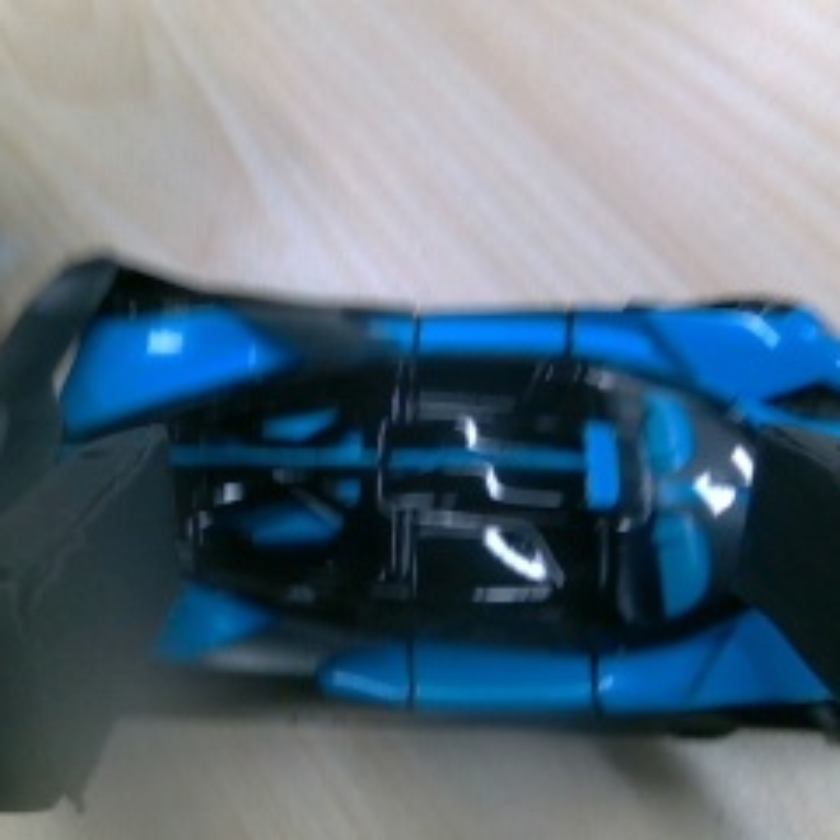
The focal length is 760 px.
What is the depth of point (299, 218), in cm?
16.3
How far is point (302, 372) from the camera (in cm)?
11.5
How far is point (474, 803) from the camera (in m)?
0.12
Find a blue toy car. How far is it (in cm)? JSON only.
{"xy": [463, 474], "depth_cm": 10.1}
